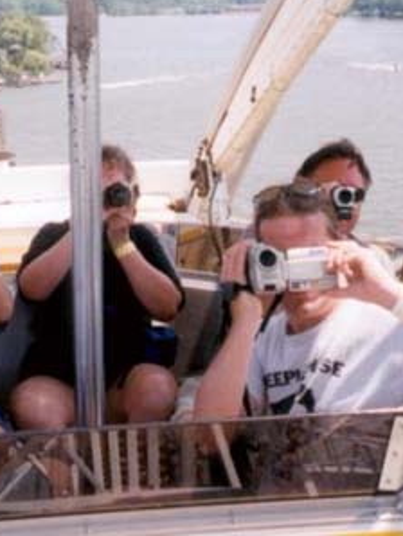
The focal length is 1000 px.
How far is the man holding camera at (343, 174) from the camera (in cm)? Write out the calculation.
Edges: (299, 166), (352, 237)
Actual size ~ 28.4 cm
Apparent size = sqrt((352 - 299)**2 + (237 - 166)**2) = 89 px
Distance = focal length * actual size / apparent size = 1000 * 28.4 / 89 = 319.1 cm
